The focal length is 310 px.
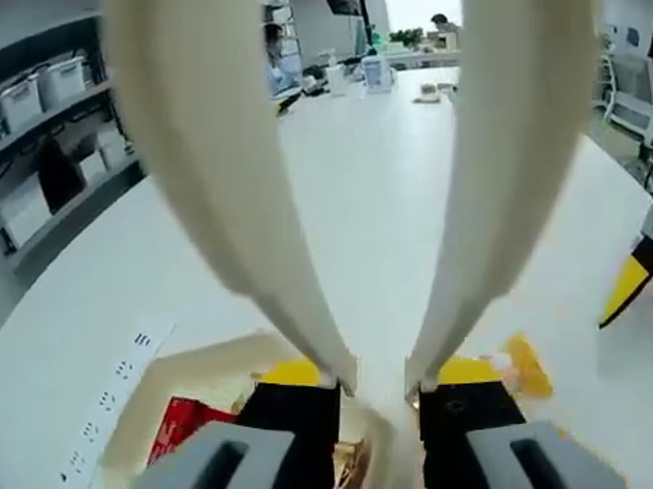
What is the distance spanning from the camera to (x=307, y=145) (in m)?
0.627

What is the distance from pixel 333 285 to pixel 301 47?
449.2 centimetres

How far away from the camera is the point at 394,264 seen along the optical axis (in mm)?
273

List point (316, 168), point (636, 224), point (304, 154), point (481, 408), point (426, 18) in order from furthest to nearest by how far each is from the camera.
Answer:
point (426, 18) > point (304, 154) > point (316, 168) > point (636, 224) > point (481, 408)

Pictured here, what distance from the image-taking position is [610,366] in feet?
0.410

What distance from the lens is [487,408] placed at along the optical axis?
0.208ft

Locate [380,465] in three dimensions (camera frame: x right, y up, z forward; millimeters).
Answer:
(24, -126, 139)

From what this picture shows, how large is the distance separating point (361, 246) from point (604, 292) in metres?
0.235

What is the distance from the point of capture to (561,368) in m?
0.144

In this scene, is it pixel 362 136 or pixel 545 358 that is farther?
pixel 362 136

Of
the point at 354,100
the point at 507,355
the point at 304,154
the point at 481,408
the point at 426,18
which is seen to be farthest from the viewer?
the point at 426,18

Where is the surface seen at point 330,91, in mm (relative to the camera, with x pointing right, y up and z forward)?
(0, 590, 1088)

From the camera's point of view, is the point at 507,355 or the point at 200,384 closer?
the point at 507,355

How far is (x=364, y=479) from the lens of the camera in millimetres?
129

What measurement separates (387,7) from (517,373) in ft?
14.933

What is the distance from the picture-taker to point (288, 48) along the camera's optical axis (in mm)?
3624

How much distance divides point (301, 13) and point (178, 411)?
4743 mm

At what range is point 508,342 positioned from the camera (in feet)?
0.539

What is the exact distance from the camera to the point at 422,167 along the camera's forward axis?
1.369 ft

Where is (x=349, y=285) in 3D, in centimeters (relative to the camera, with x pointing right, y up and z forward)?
(2.0, -3.6, 26.7)

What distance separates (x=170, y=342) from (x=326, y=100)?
101.1cm

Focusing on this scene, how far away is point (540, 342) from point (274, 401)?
0.600 ft

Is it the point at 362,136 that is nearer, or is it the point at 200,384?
the point at 200,384
